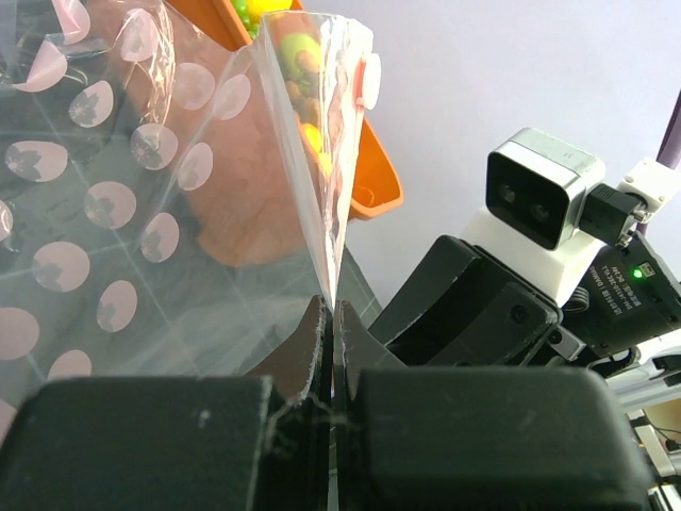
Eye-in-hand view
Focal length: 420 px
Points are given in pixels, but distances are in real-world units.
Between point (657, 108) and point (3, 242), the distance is 0.82 m.
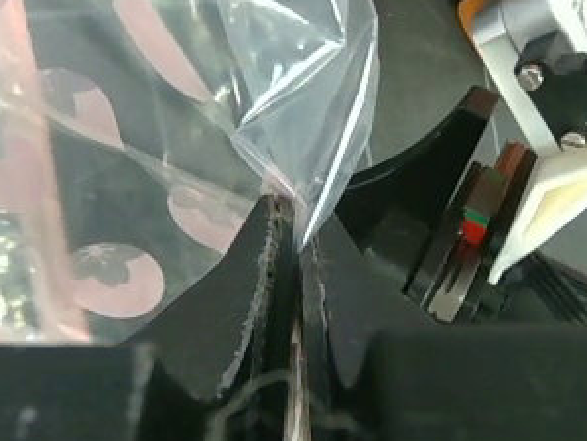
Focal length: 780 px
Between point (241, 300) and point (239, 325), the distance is 0.01 m.
